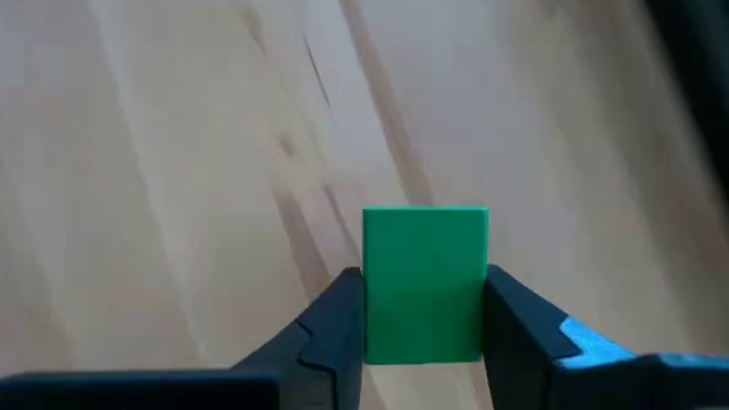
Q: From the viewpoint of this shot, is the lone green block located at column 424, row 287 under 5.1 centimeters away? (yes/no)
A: no
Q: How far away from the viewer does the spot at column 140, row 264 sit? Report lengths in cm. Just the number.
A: 14.5
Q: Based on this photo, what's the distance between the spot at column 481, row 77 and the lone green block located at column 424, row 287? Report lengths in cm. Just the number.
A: 8.0
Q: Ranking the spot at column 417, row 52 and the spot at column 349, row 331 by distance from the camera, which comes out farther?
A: spot at column 417, row 52
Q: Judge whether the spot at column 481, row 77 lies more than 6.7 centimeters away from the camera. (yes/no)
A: yes
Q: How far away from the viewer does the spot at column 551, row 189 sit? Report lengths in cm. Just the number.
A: 13.3
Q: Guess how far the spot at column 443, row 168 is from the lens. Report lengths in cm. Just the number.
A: 13.7
